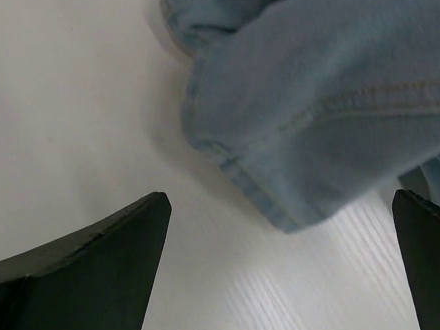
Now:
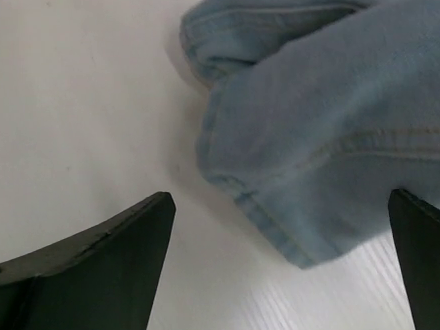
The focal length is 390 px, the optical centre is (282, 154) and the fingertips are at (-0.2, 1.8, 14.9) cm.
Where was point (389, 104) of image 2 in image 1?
[368, 63]
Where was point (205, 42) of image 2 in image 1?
[186, 10]
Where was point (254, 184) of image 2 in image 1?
[239, 149]
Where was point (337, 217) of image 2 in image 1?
[320, 180]
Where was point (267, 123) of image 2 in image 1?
[250, 87]
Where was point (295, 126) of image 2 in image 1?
[278, 89]
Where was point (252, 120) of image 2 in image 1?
[235, 85]
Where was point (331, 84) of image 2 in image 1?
[312, 45]
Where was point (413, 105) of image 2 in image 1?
[391, 62]
